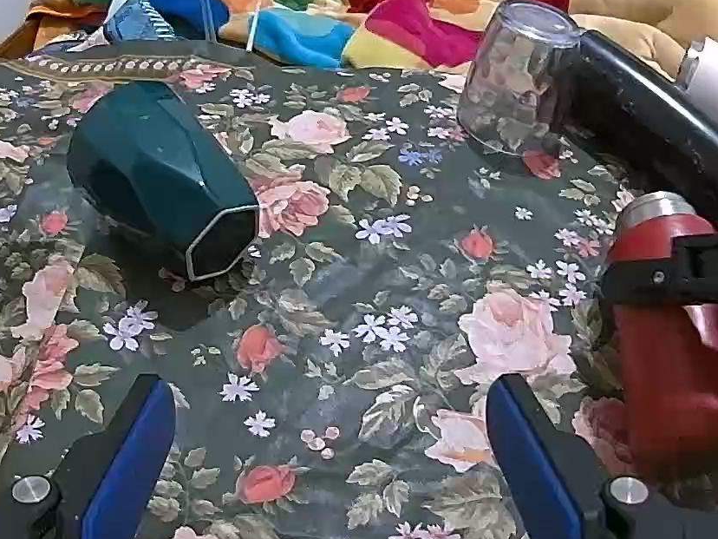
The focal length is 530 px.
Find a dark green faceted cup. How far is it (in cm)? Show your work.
Pixel: (145, 162)
Edges: (119, 226), (214, 139)
Size in the image = √((214 − 119)² + (226 − 139)²) = 129 px
True size ≈ 5.9 cm
Distance = focal length × true size / size in the image = 530 × 5.9 / 129 = 24.2 cm
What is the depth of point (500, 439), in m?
0.11
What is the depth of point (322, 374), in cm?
22.5
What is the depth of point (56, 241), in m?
0.30
